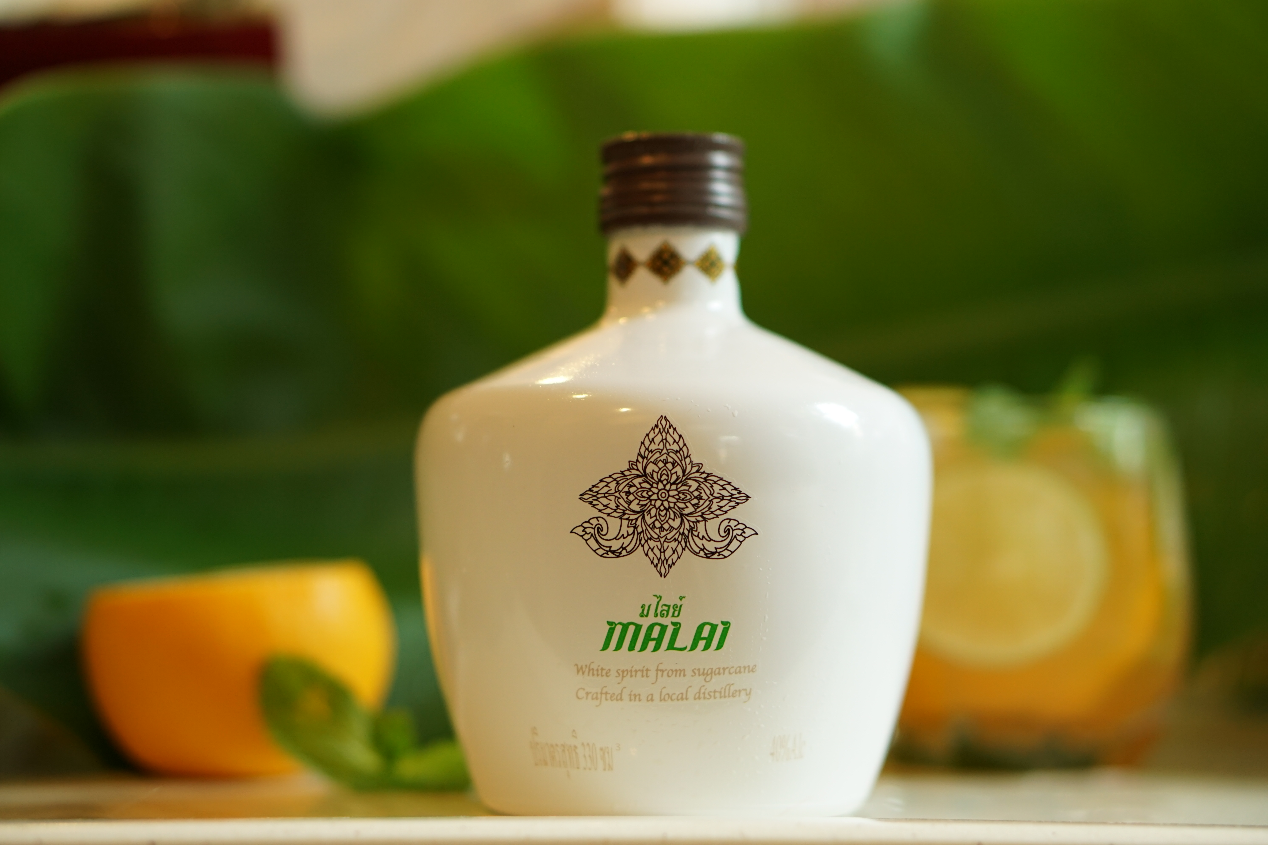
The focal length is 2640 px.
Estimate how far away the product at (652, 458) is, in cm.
50.3
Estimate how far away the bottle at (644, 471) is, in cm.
50.3
